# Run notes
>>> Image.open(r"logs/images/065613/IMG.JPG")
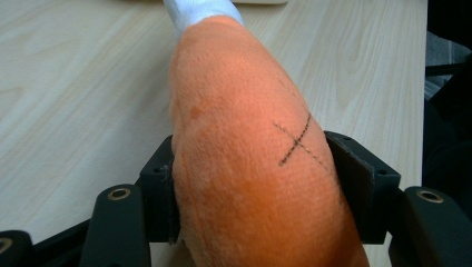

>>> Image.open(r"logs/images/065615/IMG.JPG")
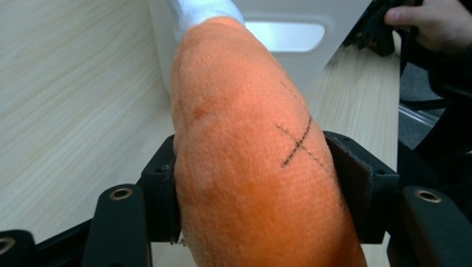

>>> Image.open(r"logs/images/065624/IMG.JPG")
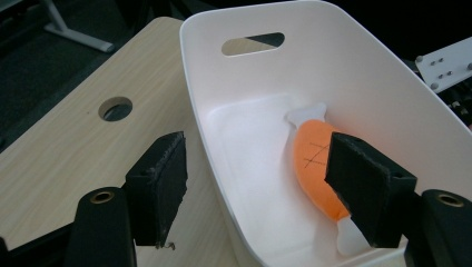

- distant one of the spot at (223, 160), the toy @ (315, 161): the spot at (223, 160)
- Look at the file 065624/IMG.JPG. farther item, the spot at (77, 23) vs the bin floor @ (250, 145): the spot at (77, 23)
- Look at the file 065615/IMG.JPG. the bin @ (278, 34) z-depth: 7.5in
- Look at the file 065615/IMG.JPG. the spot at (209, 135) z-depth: 2.7in
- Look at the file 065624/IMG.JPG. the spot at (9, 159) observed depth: 12.1in
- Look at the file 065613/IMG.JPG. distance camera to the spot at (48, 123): 4.7in
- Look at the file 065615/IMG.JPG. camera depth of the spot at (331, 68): 13.8in
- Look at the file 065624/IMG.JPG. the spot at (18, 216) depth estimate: 10.6in
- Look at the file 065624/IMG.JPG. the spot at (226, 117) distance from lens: 13.9in
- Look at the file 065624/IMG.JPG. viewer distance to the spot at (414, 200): 2.7in
